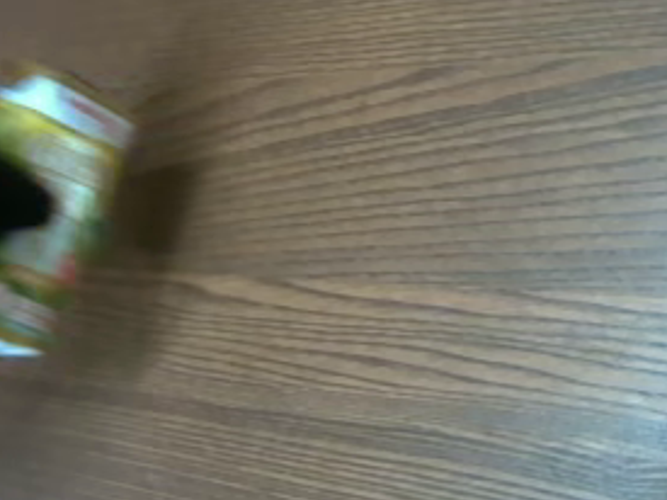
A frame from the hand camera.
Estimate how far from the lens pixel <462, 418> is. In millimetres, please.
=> 379 mm
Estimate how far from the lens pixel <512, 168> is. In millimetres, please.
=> 392 mm
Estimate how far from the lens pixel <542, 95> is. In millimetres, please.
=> 392 mm
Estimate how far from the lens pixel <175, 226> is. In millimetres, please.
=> 499 mm
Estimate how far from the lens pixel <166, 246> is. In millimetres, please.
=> 500 mm
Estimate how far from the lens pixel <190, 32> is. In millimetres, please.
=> 527 mm
